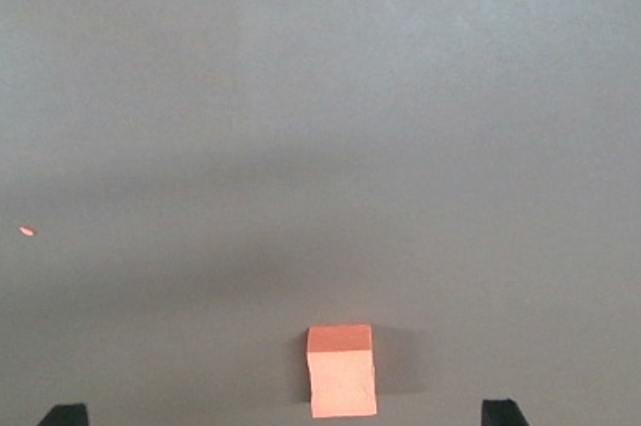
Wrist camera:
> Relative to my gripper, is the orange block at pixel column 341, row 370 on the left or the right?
right
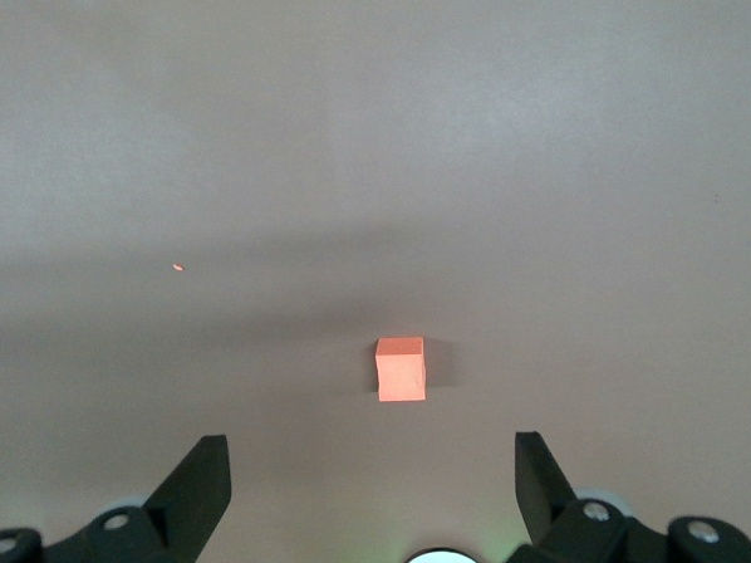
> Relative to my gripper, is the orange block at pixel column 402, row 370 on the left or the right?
right
